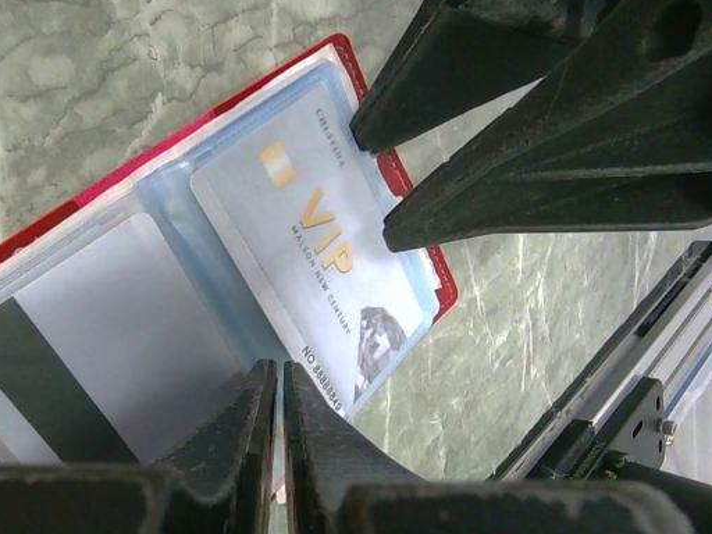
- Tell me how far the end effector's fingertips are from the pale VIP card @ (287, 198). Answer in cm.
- My estimate: 4.8 centimeters.
